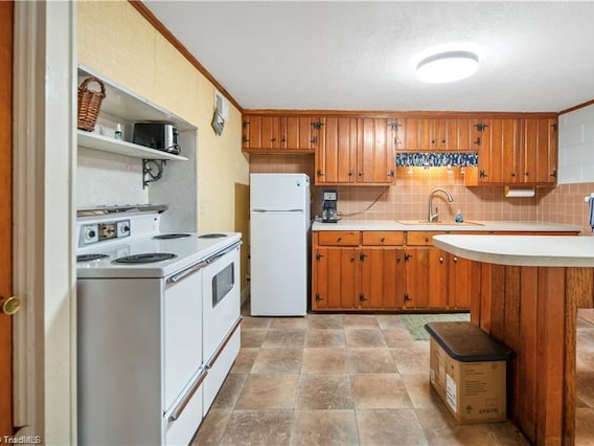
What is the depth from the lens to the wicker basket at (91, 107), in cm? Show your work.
Edges: (92, 76), (90, 131)
Physical size parallel to the image plane ~ 24.6 cm
Size in the image = sqrt((92 - 90)**2 + (131 - 76)**2) = 55 px
Focal length ~ 330 px
Depth = focal length * physical size / size in the image = 330 * 24.6 / 55 = 147.6 cm
